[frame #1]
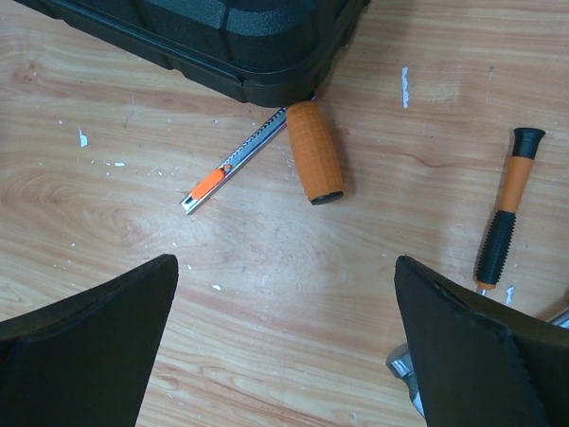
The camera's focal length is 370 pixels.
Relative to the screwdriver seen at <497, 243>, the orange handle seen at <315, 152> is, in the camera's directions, 10.4 centimeters to the left, 5.3 centimeters up and 1.4 centimeters forward.
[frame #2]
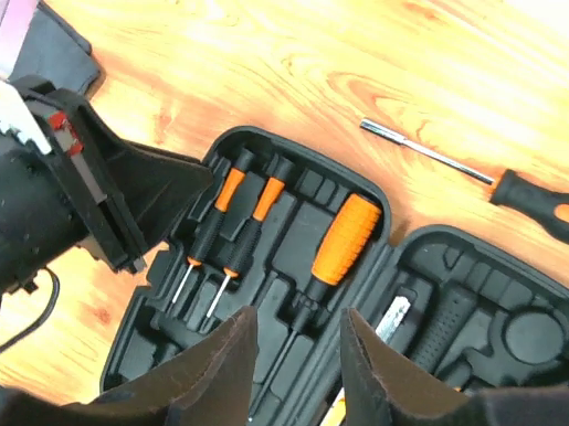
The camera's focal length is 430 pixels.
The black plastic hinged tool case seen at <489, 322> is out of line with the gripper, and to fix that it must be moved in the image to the left.
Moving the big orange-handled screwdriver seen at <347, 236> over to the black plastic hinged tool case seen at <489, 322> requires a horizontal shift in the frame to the right.
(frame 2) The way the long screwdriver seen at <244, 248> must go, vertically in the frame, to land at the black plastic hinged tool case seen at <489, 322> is down.
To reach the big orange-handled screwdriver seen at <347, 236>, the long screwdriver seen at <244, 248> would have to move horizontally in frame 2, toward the right.
